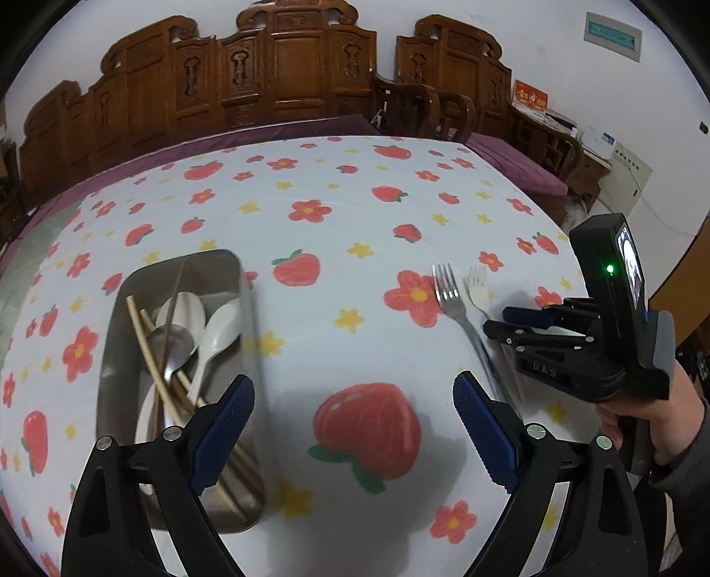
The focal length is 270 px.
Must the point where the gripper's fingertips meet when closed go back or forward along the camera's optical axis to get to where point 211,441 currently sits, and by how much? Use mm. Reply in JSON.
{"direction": "back", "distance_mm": 60}

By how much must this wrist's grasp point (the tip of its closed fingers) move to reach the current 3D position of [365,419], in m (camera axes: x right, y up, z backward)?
(0.008, -0.052, -0.057)

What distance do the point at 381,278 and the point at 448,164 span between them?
0.388 metres

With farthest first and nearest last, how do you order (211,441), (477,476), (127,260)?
(127,260) → (477,476) → (211,441)

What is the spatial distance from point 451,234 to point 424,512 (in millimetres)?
314

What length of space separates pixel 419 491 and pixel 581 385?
0.425 ft

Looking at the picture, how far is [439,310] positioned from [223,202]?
32.8 cm

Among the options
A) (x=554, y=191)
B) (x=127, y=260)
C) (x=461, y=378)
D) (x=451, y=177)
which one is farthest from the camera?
(x=554, y=191)

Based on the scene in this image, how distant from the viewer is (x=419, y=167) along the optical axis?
46.4 cm

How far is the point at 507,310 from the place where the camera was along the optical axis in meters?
0.241

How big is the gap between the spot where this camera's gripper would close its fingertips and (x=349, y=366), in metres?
0.086

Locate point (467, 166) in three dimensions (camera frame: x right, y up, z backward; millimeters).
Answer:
(247, 298, -509)

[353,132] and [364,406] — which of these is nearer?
[364,406]

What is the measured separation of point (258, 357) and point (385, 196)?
0.951 feet

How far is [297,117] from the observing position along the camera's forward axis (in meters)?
0.964

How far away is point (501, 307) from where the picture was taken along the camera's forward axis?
10.43 inches

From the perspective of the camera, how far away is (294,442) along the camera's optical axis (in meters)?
0.173

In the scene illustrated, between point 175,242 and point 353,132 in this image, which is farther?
point 353,132

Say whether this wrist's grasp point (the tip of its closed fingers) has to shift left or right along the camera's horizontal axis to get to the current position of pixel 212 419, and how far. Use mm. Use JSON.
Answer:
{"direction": "left", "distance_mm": 47}

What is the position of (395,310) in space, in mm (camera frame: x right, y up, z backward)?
(38, -8, -252)

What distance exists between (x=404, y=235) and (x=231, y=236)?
0.697ft

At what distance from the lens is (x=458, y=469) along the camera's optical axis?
0.165 m

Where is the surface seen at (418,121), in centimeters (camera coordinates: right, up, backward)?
(19.3, 54.4, -67.8)

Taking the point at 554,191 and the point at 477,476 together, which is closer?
the point at 477,476

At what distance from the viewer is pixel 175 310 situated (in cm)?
20.0

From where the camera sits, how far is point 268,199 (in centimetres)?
35.6

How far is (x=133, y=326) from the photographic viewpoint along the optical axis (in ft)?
0.613
